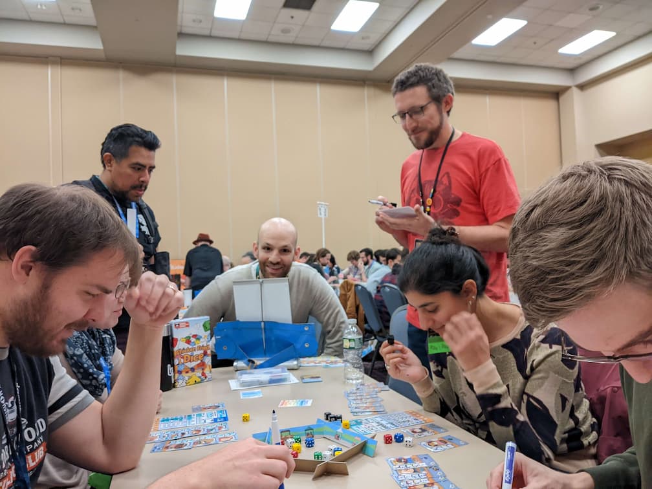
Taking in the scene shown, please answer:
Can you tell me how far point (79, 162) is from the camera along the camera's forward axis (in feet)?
25.0

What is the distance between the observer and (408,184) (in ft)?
7.43

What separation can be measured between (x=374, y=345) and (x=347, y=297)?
0.79m

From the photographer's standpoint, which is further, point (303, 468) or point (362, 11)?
point (362, 11)

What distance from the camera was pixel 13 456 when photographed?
1.01m

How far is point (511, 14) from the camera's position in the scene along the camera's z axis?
23.2ft

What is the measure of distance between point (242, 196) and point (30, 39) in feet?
12.6

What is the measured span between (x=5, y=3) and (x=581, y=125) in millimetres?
10276

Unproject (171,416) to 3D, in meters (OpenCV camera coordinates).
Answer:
(-0.51, 0.57, 1.58)

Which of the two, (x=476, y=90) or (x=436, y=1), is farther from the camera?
(x=476, y=90)

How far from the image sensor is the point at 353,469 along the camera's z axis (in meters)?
1.14

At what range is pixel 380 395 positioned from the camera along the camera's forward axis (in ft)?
5.64

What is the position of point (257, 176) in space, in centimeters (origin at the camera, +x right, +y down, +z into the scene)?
(-121, -120, 841)

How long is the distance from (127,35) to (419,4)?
4.09 meters

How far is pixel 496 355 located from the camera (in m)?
1.50

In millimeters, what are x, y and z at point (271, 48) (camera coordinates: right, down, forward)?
(-900, -3270, 7914)

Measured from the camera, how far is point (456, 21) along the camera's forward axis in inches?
255

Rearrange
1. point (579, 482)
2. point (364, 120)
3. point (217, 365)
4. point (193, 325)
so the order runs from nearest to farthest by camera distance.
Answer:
1. point (579, 482)
2. point (193, 325)
3. point (217, 365)
4. point (364, 120)

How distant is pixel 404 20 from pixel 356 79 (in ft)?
6.25

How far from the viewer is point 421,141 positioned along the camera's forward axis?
209 centimetres

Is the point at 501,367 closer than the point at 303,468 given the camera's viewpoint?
No

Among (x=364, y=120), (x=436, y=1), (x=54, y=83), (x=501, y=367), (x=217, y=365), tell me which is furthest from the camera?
(x=364, y=120)

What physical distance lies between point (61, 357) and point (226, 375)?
0.81m
